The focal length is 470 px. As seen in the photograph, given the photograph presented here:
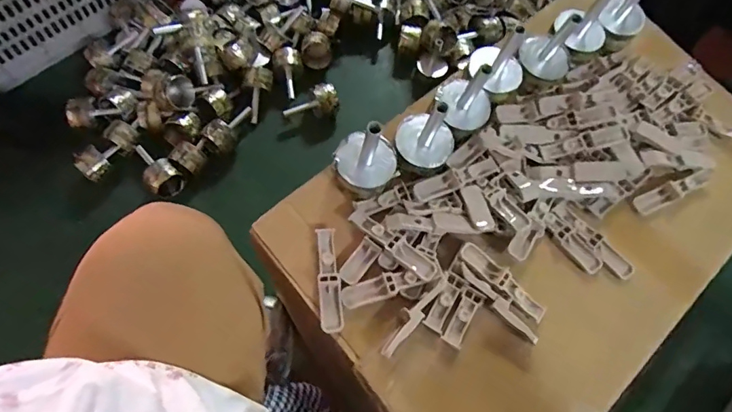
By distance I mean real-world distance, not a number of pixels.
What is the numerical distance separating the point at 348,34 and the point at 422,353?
75.2 centimetres

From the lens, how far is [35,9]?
91.5 centimetres

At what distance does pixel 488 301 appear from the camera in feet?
1.50

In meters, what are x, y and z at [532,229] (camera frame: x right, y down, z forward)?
(0.174, 0.025, 0.499)

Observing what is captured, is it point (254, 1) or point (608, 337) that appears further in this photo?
point (254, 1)

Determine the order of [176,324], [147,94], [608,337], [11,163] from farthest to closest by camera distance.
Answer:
[11,163] → [147,94] → [608,337] → [176,324]

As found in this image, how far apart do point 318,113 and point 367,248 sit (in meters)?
0.54

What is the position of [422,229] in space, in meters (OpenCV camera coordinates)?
(0.058, 0.023, 0.485)

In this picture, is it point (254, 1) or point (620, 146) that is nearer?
point (620, 146)

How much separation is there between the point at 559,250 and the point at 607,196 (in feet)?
0.27

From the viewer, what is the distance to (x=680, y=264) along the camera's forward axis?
511 mm

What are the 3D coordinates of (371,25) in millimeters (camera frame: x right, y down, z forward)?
(11, -388, 1009)

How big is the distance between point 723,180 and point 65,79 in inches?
50.44

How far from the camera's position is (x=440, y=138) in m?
0.49

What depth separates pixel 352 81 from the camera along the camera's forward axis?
1.03 metres

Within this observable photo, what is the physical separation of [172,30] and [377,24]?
42.1cm

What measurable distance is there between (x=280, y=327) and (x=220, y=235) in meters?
0.39

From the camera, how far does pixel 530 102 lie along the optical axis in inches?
21.97

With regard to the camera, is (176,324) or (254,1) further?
(254,1)

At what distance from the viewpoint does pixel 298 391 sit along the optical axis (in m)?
0.49

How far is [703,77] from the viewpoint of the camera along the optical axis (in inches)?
23.73

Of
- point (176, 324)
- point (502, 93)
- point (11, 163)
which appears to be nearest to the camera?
point (176, 324)

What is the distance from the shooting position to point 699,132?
567 mm
